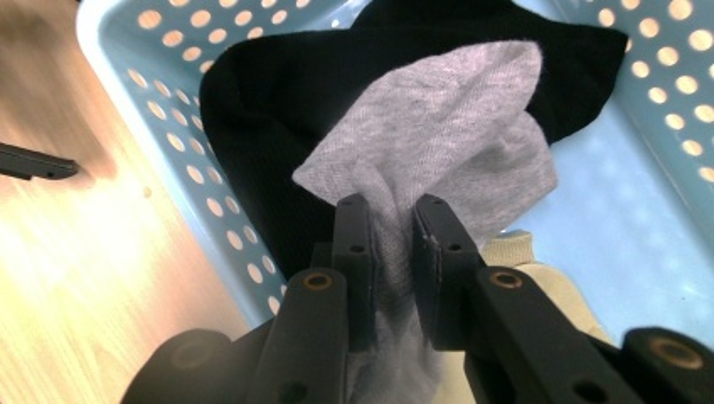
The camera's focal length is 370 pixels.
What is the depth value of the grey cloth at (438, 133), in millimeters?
Around 117 mm
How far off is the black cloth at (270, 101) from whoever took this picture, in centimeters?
Around 18.8 cm
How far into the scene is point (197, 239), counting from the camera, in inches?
Around 5.1 in
